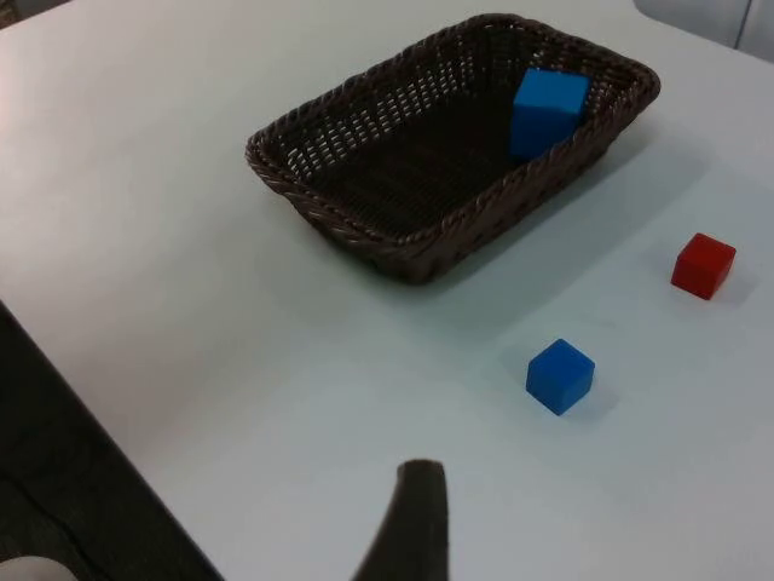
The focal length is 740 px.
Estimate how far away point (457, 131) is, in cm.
66.3
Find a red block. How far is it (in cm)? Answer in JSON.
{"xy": [705, 260], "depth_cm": 51.9}
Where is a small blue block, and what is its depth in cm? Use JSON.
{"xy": [560, 374], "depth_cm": 45.9}
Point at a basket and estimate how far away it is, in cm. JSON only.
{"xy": [396, 164], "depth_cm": 63.7}
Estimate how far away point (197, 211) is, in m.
0.629
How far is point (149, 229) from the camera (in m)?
0.617
